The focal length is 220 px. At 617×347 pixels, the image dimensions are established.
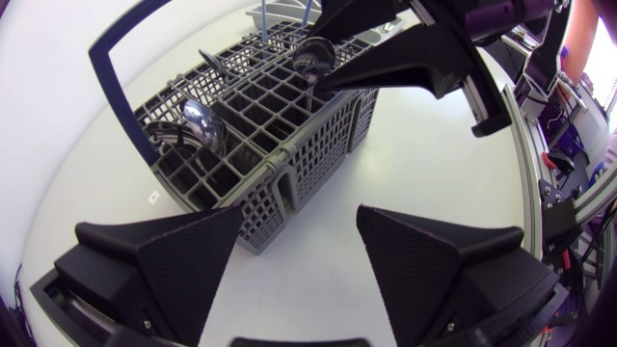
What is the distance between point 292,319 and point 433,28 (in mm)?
241

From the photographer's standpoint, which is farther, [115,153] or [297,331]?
[115,153]

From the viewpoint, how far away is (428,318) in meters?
0.043

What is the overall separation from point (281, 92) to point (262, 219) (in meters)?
0.098

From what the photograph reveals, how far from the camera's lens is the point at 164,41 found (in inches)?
19.32

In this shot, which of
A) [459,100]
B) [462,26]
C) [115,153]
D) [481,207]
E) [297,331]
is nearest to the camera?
[462,26]

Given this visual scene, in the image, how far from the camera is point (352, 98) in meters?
0.174

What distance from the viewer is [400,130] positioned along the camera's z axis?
28.4 centimetres

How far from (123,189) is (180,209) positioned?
4.87 inches

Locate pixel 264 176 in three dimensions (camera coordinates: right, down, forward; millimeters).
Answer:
(-20, 12, 127)

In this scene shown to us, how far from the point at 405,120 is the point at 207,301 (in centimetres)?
31.7

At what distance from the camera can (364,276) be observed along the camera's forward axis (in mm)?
183

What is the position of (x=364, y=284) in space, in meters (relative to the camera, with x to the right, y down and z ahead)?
(0.063, 0.123, 0.178)

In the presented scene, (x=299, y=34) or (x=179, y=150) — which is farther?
(x=299, y=34)

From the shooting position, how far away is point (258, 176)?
0.124 m

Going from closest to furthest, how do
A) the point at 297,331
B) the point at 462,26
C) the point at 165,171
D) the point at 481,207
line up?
the point at 462,26, the point at 165,171, the point at 297,331, the point at 481,207

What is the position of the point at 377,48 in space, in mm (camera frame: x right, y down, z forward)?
(41, -57, 100)

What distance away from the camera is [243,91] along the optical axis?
16.0cm

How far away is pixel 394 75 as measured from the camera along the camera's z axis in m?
0.105

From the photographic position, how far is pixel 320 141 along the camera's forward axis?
16.5 centimetres

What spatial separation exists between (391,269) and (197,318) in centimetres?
7.5

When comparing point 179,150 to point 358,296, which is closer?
point 179,150

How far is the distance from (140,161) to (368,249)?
1.112 feet
